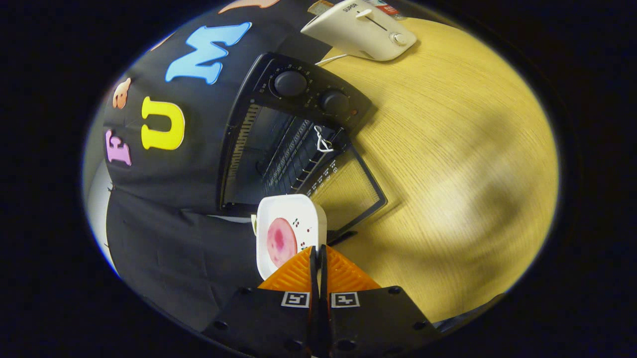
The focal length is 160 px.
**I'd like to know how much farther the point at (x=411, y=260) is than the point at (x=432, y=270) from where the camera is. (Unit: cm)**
2.5 centimeters.

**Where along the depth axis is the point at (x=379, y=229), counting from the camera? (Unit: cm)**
20.3 centimeters.

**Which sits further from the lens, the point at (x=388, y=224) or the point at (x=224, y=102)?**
The point at (x=224, y=102).

